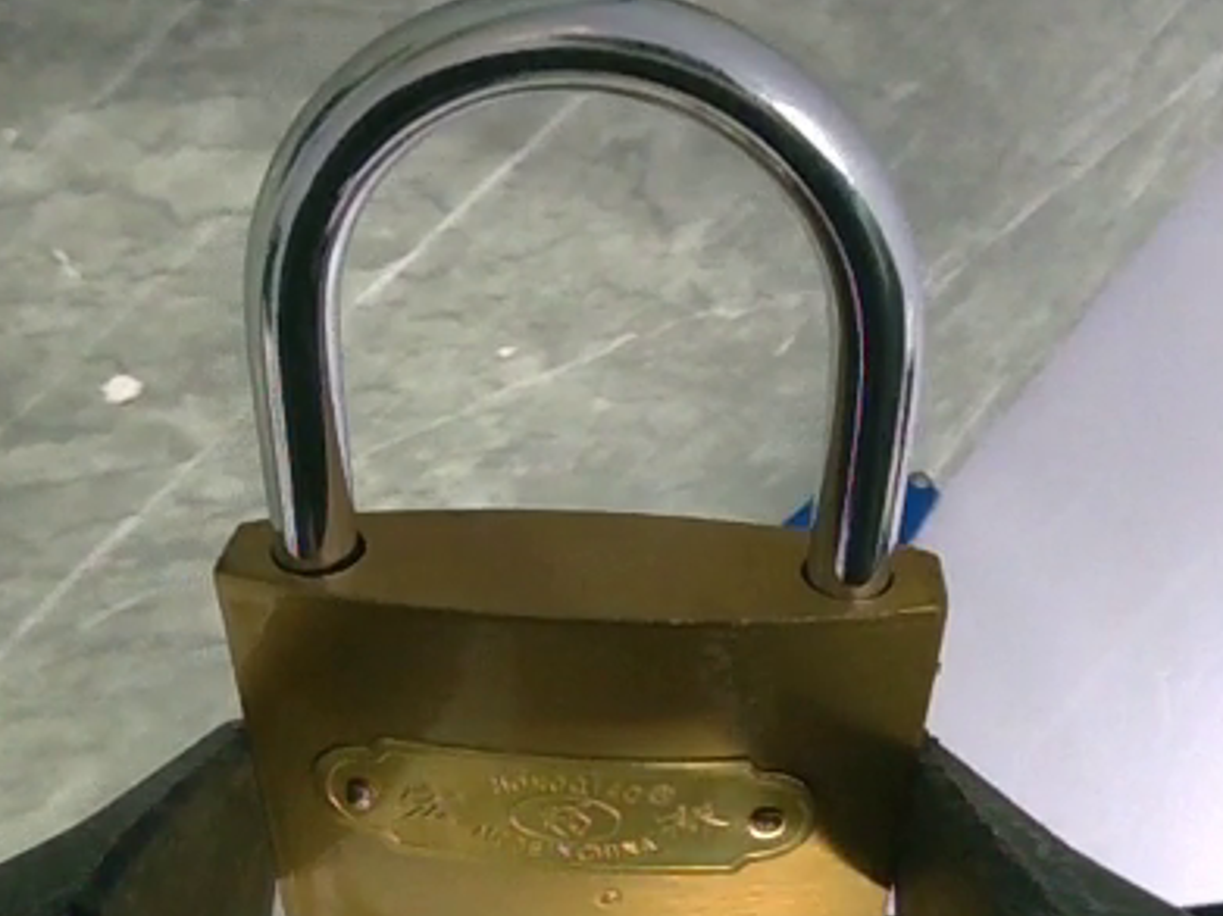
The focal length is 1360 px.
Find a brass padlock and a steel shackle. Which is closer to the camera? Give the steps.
Brass padlock: pixel (586, 704), depth ≈ 12.4 cm
Steel shackle: pixel (523, 39), depth ≈ 9.4 cm
Depths: 9.4 < 12.4
Answer: steel shackle
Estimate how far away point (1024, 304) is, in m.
0.553
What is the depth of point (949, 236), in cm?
44.7
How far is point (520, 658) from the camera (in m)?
0.122
